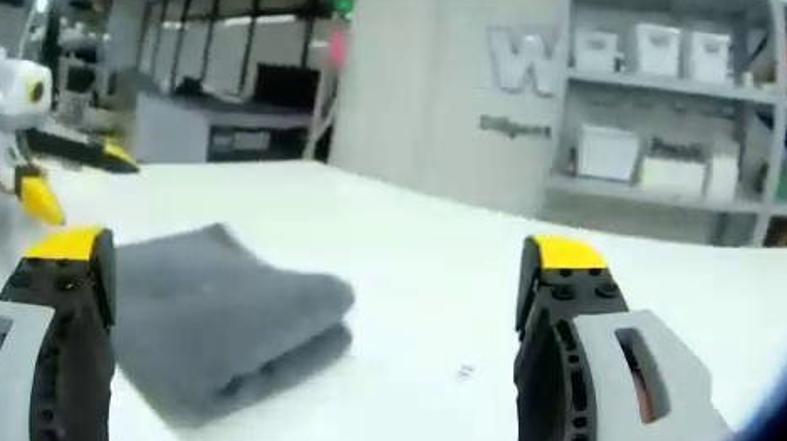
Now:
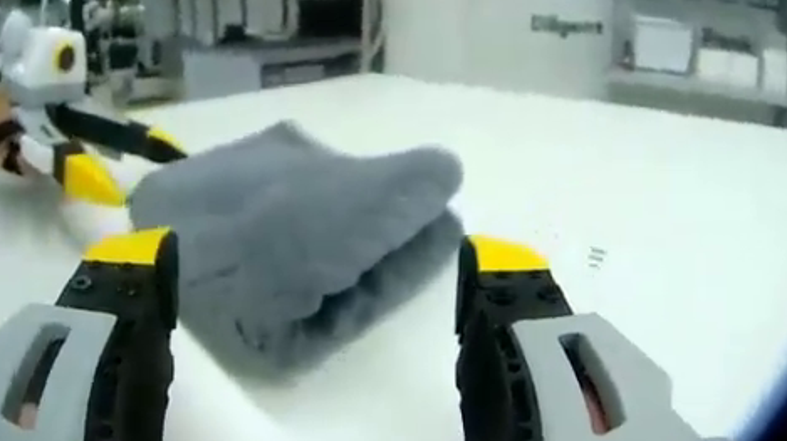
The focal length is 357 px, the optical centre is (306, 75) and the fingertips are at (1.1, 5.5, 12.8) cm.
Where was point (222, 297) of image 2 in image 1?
[160, 363]
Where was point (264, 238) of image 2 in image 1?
[194, 328]
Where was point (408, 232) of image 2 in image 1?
[305, 336]
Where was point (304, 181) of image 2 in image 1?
[227, 283]
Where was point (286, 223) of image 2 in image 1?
[208, 317]
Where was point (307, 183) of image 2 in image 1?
[229, 285]
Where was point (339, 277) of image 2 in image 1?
[248, 361]
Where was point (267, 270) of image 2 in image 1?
[195, 352]
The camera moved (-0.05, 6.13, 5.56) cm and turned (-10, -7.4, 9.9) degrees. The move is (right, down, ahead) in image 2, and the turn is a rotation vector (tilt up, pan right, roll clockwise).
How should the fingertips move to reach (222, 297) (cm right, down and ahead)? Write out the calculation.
Same point in image 1: (160, 363)
Lens distortion: too large to triangulate
Estimated depth ≈ 13.9 cm
Right of the camera ≈ -3.9 cm
Down from the camera ≈ 10.3 cm
From the fingertips = (right, down, depth) - fingertips = (-3.9, 10.3, 13.9) - (1.1, 5.5, 12.8) = (-5.0, 4.8, 1.1) cm
Between the fingers? no
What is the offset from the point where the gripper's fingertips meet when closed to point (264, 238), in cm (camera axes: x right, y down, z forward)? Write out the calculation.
Same point in image 1: (194, 328)
Lens distortion: too large to triangulate
Estimated depth ≈ 16.4 cm
Right of the camera ≈ -2.1 cm
Down from the camera ≈ 8.2 cm
From the fingertips = (right, down, depth) - fingertips = (-2.1, 8.2, 16.4) - (1.1, 5.5, 12.8) = (-3.2, 2.7, 3.6) cm
Between the fingers? no
